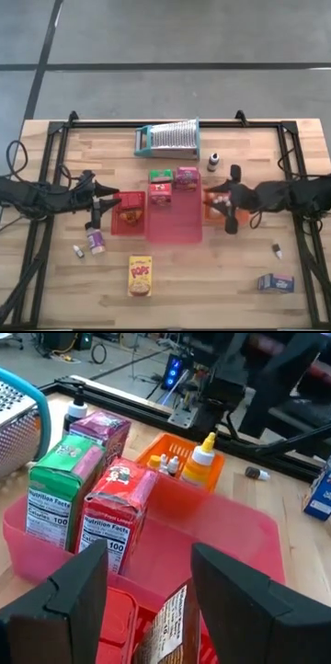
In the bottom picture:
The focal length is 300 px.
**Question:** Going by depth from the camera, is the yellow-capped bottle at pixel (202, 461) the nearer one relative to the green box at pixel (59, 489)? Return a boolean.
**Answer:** False

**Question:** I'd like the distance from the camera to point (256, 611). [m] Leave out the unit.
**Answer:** 0.067

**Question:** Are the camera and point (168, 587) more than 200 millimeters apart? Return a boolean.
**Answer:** True

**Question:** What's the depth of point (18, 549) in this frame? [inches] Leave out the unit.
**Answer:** 9.6

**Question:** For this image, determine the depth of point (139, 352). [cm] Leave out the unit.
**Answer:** 546.6

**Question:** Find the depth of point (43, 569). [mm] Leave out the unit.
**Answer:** 251

